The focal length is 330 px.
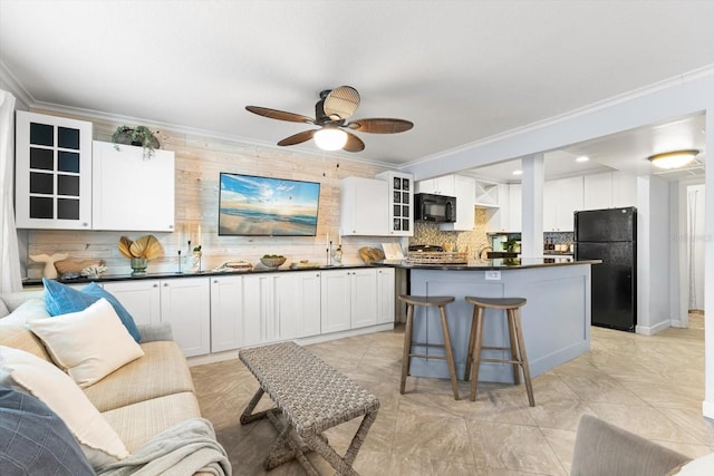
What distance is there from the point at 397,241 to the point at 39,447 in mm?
4773

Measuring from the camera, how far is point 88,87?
2.69 m

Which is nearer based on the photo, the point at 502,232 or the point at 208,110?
the point at 208,110

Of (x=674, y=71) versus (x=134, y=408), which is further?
(x=674, y=71)

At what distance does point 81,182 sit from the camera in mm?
2920

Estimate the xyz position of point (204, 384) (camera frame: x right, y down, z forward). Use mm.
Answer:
(-1308, 1255, 2826)

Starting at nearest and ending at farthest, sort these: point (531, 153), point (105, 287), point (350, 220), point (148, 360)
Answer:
1. point (148, 360)
2. point (105, 287)
3. point (531, 153)
4. point (350, 220)

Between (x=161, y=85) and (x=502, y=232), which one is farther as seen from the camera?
(x=502, y=232)

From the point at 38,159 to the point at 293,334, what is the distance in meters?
2.82

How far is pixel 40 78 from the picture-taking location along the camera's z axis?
8.34ft

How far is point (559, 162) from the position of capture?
4.83 meters

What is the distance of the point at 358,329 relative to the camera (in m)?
4.34

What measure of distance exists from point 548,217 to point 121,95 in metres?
6.34

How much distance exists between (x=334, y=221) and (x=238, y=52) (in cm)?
271

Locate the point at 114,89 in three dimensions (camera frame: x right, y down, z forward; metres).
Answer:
(-2.01, -1.23, 2.72)

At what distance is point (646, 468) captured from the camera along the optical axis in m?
0.91

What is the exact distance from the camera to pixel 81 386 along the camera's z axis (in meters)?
1.62

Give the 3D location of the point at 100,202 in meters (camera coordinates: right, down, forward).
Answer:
(-2.33, -0.32, 2.99)

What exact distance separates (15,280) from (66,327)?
1.13 metres

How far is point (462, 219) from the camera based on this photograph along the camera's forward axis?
18.7ft

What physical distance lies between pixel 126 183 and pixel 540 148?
4052mm

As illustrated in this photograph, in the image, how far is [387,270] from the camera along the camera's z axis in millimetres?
4562

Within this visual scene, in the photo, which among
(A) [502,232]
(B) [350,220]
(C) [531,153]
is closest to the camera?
(C) [531,153]
